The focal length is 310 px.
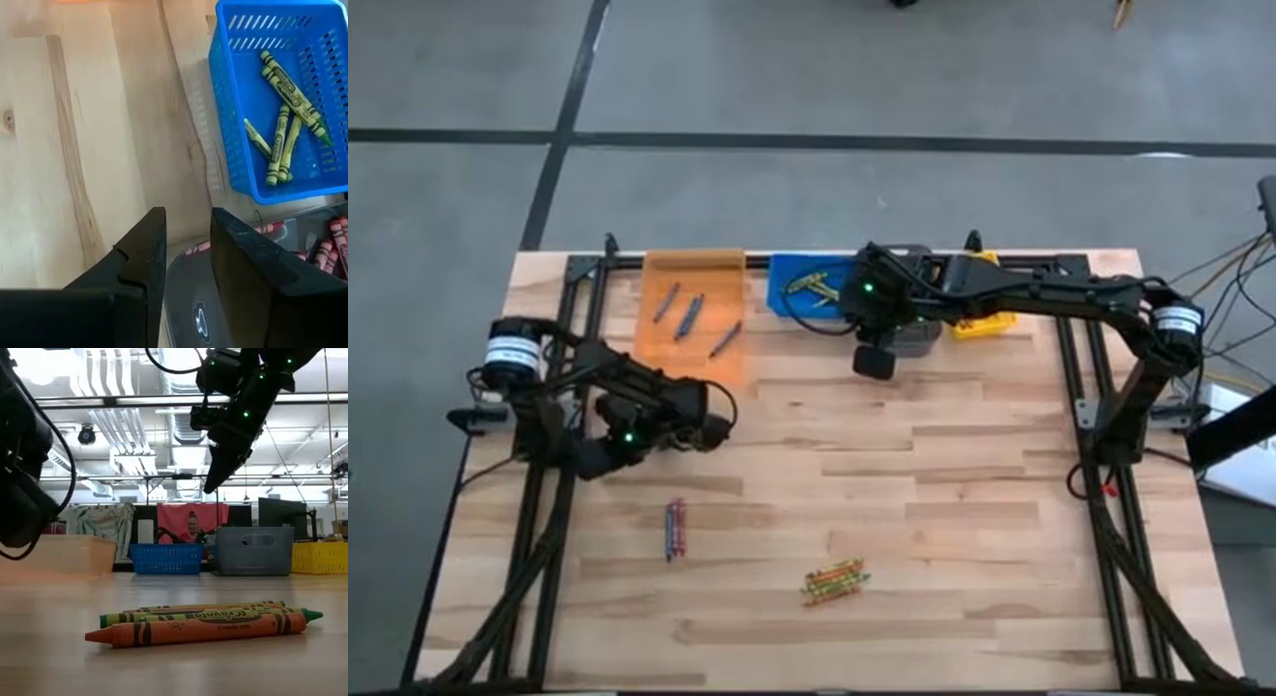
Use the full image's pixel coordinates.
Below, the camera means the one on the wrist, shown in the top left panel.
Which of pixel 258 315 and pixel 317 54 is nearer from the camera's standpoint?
pixel 258 315

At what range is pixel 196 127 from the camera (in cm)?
27.1

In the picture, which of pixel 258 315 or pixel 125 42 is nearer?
pixel 258 315

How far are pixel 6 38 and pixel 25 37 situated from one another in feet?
0.045

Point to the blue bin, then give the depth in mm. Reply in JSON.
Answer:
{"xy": [297, 97], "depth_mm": 279}

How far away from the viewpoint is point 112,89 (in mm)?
258

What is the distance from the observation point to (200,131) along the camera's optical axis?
0.271 metres

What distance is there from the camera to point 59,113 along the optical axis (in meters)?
0.244

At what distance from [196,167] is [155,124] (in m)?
0.050

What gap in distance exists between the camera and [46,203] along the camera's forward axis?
0.232 m

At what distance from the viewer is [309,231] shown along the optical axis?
27.7 centimetres

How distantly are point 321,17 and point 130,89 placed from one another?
169 millimetres

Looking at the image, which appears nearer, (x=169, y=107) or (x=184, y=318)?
(x=184, y=318)

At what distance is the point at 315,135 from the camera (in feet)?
0.912

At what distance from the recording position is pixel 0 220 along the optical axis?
0.729 feet

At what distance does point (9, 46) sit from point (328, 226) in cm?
30.7

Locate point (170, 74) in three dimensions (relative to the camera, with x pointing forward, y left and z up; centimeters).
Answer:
(27.3, 0.3, 8.7)

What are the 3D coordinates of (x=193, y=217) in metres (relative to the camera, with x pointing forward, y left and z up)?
(0.257, -0.016, -0.036)
